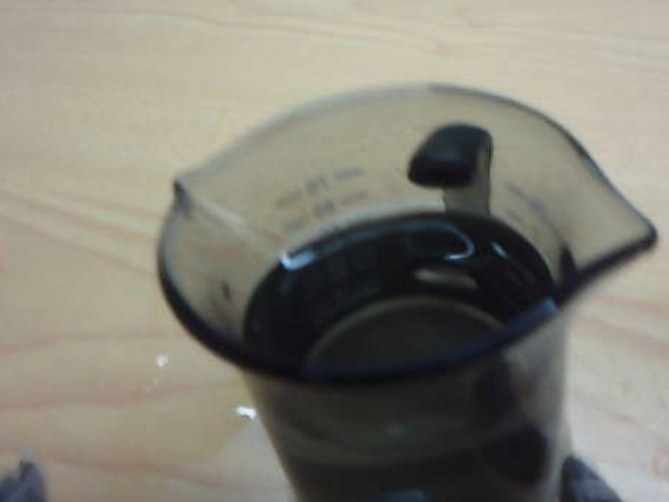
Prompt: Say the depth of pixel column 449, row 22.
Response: 26 centimeters.

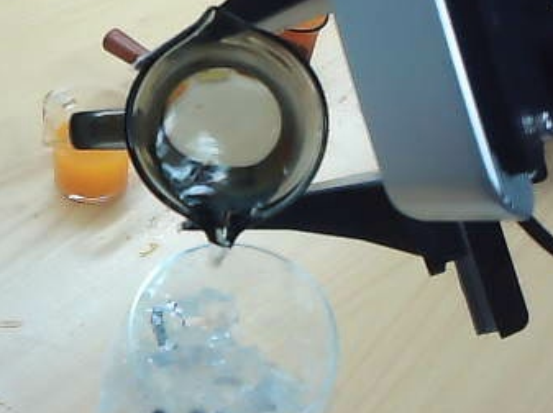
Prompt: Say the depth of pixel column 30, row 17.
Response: 60 centimeters.

